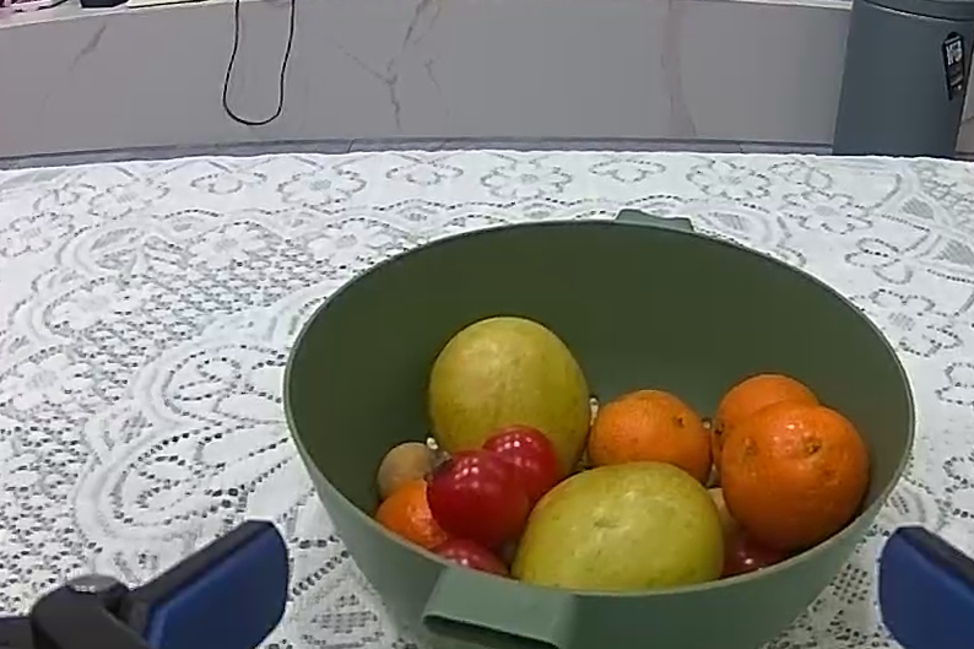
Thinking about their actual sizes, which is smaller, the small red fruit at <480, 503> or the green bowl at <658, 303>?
small red fruit

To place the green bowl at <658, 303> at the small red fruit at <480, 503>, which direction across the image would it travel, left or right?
left

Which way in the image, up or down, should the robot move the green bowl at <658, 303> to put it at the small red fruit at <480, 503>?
down

